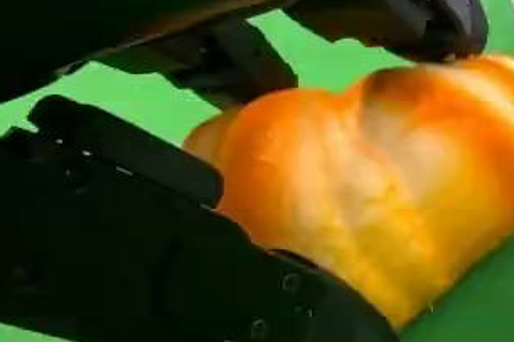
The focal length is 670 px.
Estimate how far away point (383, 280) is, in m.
0.135
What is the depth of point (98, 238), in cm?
9.3
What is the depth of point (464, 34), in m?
0.154
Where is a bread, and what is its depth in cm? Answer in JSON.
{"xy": [388, 172], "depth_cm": 13.9}
